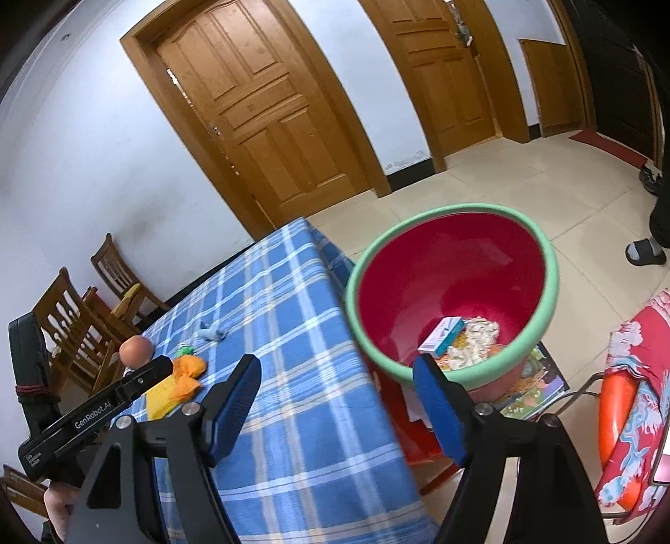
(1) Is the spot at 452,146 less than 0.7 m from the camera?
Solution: no
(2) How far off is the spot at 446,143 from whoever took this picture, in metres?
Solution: 1.612 m
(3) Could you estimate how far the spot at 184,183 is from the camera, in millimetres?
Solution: 1345 mm
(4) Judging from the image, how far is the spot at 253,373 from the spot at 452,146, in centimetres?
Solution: 214.9 cm
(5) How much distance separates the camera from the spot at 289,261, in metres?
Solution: 0.378 m
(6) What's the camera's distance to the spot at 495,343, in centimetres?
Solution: 37.2 cm
